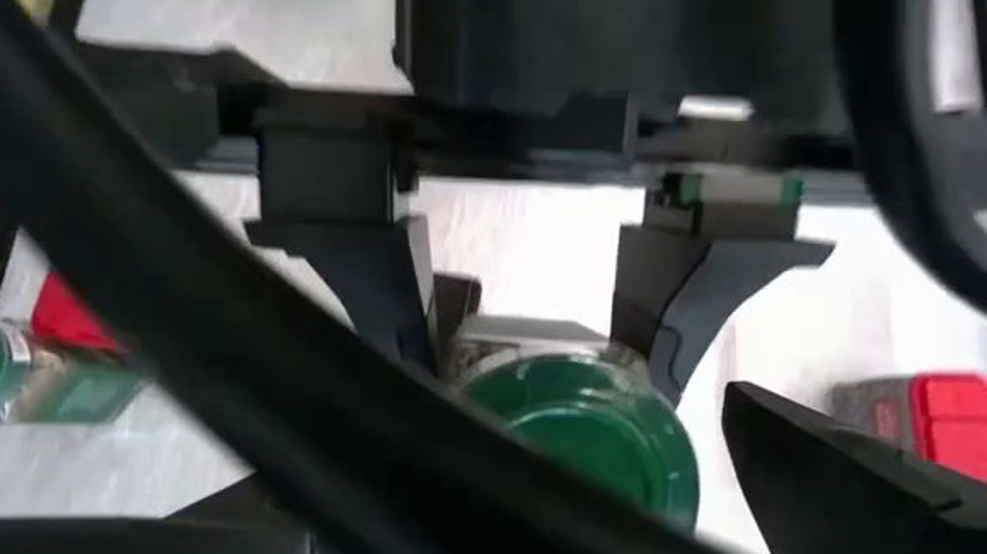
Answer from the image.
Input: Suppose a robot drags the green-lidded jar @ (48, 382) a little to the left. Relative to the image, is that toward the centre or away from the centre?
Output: away from the centre
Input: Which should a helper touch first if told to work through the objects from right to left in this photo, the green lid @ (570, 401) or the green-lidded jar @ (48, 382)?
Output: the green lid
